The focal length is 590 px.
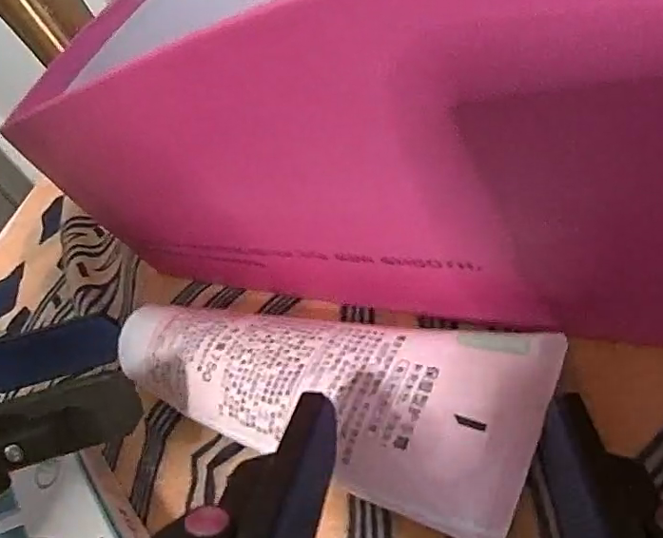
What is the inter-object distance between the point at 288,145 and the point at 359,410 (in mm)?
62

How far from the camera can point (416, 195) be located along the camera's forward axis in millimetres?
117

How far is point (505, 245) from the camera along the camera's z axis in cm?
11.8

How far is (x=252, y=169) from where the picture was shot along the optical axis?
139 millimetres

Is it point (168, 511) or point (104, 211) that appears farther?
point (104, 211)

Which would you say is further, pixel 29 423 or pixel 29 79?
pixel 29 79

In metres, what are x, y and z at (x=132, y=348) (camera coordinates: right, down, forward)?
(-0.067, 0.026, 0.187)

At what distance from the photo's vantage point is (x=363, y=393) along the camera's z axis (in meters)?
0.134

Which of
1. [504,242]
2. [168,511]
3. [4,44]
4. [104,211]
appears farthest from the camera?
[4,44]

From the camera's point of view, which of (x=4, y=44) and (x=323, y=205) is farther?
(x=4, y=44)

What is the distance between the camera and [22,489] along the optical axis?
0.205m

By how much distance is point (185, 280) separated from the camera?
26.3 cm

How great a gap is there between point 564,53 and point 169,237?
17.5cm

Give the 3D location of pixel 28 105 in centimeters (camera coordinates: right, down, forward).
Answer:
(-13.6, -7.0, 22.7)

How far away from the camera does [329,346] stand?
5.80 inches

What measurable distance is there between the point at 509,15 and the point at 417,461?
94 millimetres

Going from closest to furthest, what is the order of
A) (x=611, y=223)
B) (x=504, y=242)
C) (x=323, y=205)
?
(x=611, y=223)
(x=504, y=242)
(x=323, y=205)

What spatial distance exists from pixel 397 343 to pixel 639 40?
9.3 cm

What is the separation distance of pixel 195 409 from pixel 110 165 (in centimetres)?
8.2

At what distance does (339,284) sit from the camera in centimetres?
18.1

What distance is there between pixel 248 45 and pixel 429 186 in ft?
0.144

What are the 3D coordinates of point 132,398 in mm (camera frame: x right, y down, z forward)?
(-56, 35, 152)

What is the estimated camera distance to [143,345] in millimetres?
183
